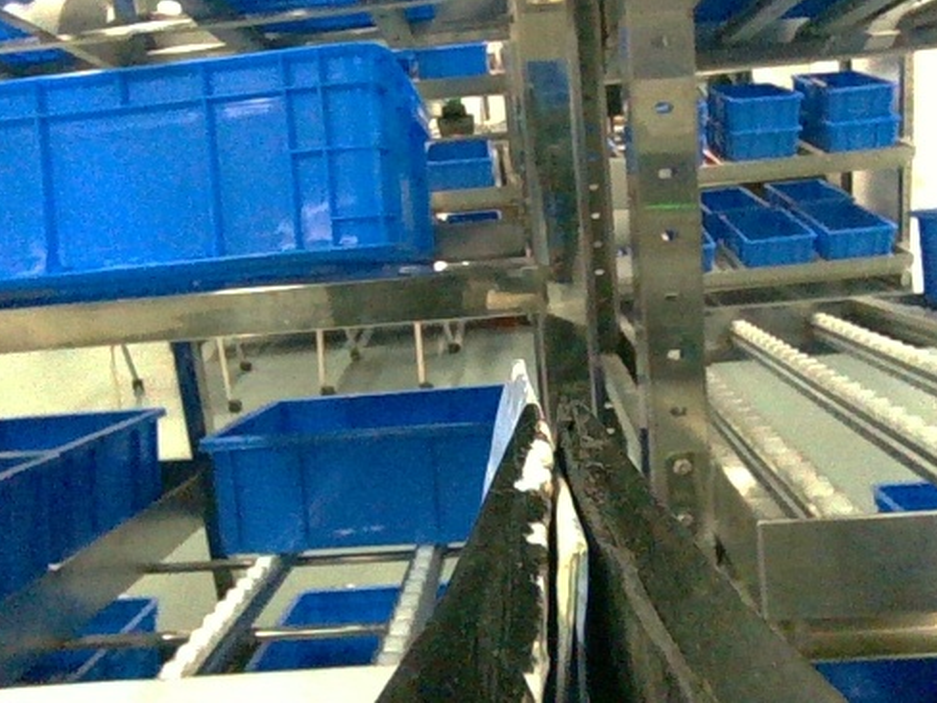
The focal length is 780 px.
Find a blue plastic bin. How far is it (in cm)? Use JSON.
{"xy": [262, 164], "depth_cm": 61.2}
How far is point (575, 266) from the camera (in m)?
0.635
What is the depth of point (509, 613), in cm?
6.5
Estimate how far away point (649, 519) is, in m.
0.074
